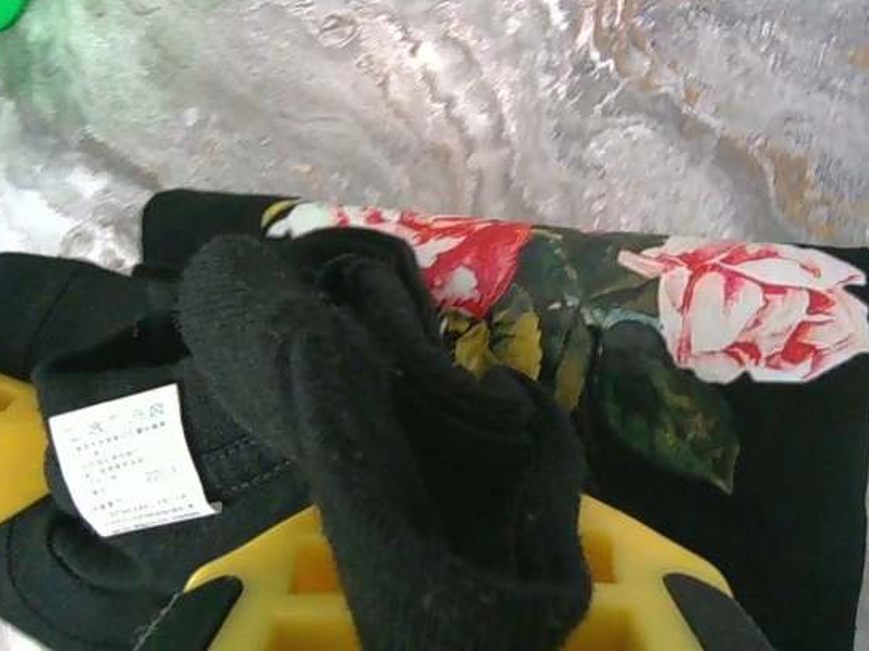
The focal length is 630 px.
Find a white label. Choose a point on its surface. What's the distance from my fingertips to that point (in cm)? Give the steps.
Where the fingertips would meet: at (448, 504), depth ≈ 9.3 cm
White label: at (128, 460), depth ≈ 11.8 cm
Forward = object depth - fingertip depth = 11.8 - 9.3 = 2.5 cm
Right of the fingertips ≈ -6.1 cm
Down from the fingertips ≈ 0.1 cm
Straight-line distance = √(forward² + right² + down²) = √(2.5² + (-6.1)² + 0.1²) = 6.6 cm
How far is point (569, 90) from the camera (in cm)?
22.2
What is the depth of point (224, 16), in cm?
31.6
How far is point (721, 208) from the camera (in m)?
0.19
